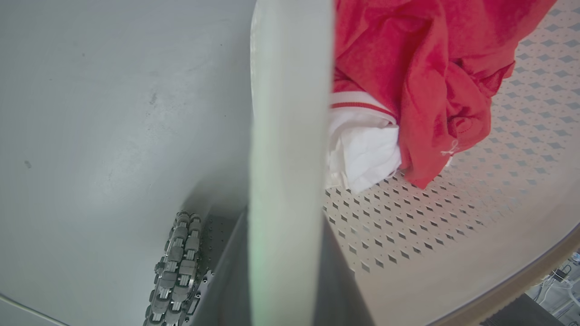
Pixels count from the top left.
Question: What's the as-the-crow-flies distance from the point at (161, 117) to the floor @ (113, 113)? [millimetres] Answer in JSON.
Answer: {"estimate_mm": 78}

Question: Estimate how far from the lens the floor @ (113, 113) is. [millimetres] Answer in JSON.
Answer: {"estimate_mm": 387}

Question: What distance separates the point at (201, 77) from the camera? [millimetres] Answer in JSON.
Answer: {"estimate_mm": 401}

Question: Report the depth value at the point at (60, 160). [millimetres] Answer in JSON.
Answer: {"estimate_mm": 392}

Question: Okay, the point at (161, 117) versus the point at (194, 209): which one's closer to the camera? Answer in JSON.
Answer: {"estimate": "point at (161, 117)"}

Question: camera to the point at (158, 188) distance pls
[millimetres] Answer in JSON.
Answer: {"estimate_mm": 456}

